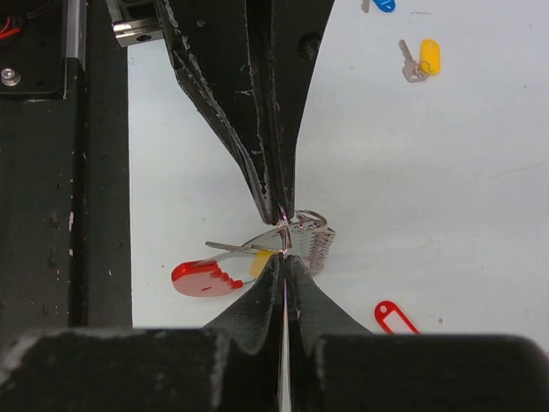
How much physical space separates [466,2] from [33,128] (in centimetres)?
47.7

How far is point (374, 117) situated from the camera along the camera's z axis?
376 millimetres

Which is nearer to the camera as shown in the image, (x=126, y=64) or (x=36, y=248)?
(x=36, y=248)

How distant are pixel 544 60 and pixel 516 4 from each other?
8.2 centimetres

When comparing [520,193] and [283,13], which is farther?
[520,193]

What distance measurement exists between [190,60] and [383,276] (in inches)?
10.24

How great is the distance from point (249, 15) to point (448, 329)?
30.3cm

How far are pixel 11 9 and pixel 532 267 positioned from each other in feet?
1.668

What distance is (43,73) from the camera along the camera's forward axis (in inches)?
13.02

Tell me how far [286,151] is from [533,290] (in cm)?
32.0

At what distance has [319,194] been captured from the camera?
0.340 m

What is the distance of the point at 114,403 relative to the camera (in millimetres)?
31

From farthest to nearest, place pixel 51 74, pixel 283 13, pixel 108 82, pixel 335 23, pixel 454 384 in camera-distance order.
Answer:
1. pixel 335 23
2. pixel 108 82
3. pixel 51 74
4. pixel 283 13
5. pixel 454 384

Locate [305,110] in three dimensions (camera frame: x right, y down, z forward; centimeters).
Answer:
(3.0, -9.0, 36.7)

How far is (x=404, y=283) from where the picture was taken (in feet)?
1.061

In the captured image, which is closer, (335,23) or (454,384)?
(454,384)

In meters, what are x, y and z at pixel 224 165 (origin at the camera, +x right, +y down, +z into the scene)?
(-0.043, -0.035, 0.336)

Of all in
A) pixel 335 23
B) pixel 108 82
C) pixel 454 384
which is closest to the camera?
pixel 454 384

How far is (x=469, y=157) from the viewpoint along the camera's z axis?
1.237ft

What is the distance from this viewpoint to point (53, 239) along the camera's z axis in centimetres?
29.4

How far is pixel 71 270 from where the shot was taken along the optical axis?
29.0cm

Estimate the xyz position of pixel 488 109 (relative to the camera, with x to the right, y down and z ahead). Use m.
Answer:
(0.227, -0.103, 0.401)

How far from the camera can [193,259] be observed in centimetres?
30.6
